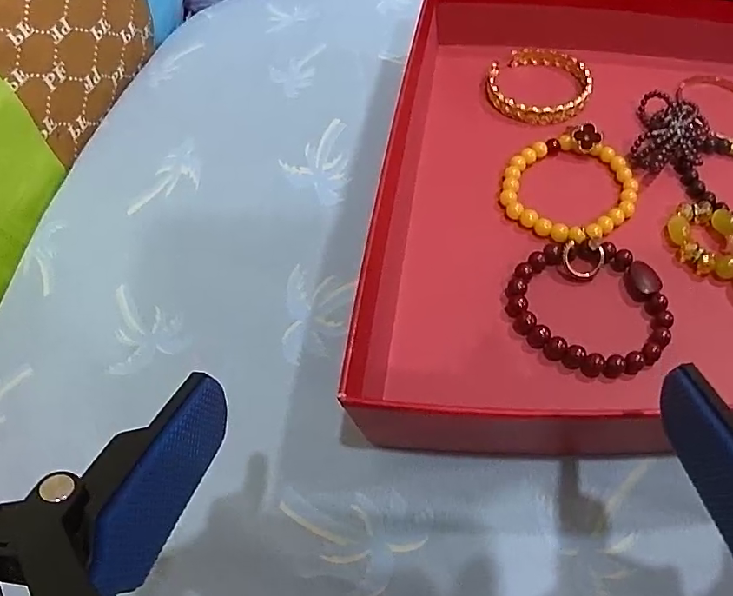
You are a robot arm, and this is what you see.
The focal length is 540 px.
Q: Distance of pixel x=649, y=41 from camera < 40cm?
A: yes
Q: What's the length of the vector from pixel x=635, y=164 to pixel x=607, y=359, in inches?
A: Around 4.2in.
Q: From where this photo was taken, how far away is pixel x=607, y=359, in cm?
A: About 17.7cm from the camera.
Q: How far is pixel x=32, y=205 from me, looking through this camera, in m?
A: That's 0.277m.
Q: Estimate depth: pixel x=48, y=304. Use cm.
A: The camera is 23.9cm from pixel x=48, y=304.
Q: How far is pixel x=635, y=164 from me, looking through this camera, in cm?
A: It's 22.6cm away.
